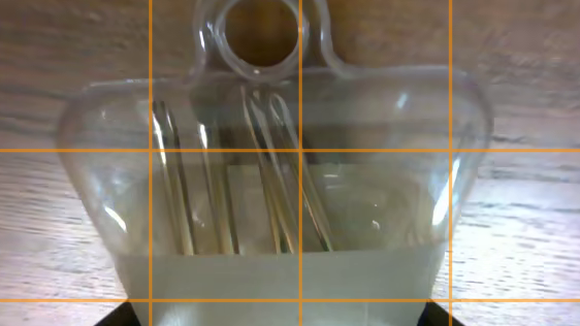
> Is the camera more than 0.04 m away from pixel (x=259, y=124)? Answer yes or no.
Yes.
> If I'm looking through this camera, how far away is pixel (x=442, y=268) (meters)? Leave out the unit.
0.111
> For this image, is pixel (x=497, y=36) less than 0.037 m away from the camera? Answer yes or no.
No.
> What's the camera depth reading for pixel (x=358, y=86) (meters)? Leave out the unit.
0.084
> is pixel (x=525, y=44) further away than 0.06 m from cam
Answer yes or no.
Yes.
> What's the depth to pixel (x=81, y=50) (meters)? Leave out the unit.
0.084
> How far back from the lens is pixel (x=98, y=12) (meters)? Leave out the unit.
0.081
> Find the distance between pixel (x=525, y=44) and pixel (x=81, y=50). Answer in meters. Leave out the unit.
0.110
